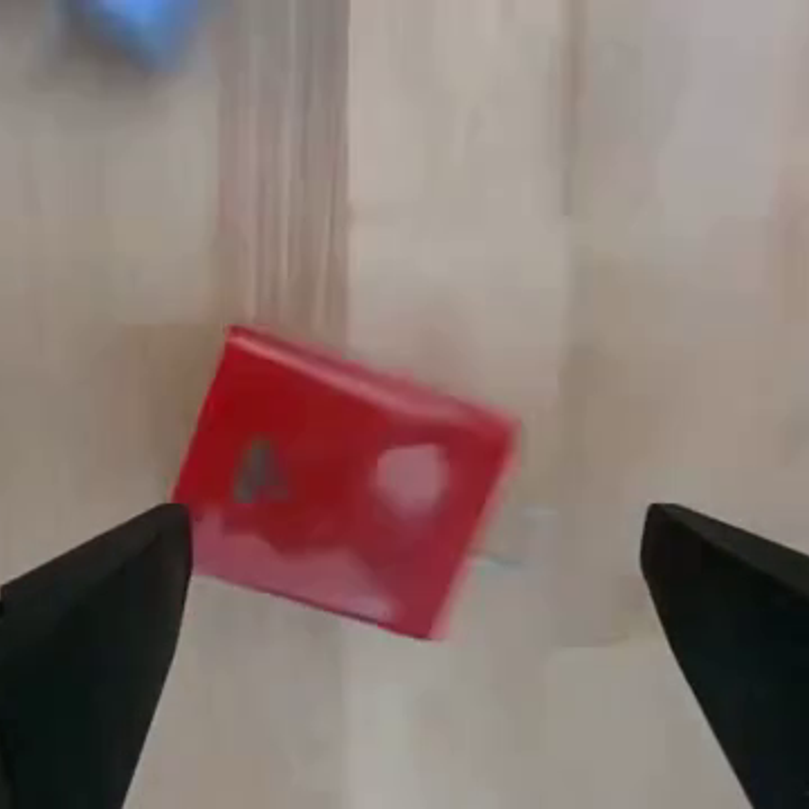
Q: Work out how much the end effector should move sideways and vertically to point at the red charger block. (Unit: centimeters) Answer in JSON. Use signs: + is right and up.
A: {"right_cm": -1.1, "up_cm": 0.1}
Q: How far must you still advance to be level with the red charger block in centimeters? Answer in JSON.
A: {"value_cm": 2.2}
